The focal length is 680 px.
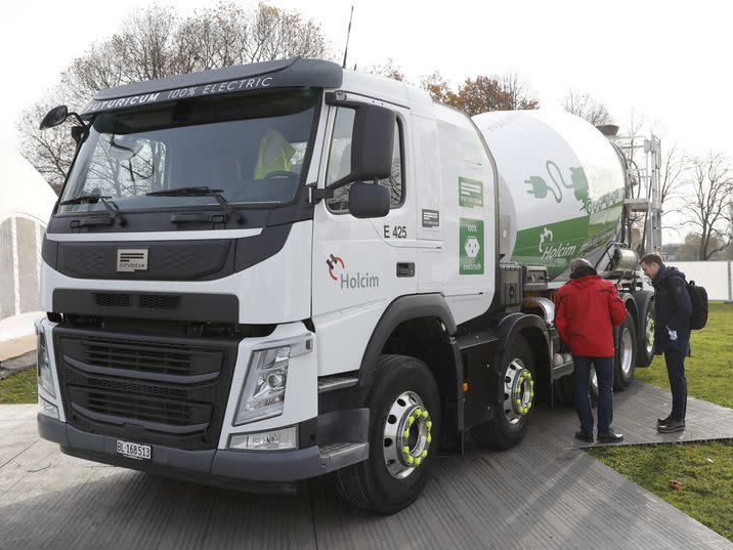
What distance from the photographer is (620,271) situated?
9030mm

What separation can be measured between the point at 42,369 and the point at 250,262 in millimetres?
1971

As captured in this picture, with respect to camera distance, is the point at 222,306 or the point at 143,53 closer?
the point at 222,306

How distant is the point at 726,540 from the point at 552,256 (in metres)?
3.65

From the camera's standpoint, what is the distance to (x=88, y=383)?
4.36 meters

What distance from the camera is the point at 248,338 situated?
381cm

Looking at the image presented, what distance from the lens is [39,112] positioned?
2794cm

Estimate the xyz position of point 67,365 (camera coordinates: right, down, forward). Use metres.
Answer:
(-1.94, 0.58, 4.47)

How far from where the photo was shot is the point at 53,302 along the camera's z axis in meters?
4.55

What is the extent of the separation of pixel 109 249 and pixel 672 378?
547 centimetres

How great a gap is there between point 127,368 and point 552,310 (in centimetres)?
443

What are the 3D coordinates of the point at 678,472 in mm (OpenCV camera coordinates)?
(2553, 1618, 5518)

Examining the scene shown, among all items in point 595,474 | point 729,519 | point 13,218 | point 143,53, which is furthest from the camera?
point 143,53

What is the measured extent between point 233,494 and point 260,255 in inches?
90.6

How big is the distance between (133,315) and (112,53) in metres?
26.6

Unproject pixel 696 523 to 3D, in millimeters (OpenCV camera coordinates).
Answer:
(2200, 1657, 4487)

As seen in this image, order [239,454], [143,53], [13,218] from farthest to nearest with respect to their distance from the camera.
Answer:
[143,53]
[13,218]
[239,454]

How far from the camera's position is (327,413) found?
4.10 metres

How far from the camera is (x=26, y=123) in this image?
2871 centimetres

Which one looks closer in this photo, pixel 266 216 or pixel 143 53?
pixel 266 216

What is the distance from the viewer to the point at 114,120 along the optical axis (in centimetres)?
473

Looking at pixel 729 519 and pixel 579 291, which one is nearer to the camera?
pixel 729 519

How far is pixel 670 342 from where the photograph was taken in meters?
6.68
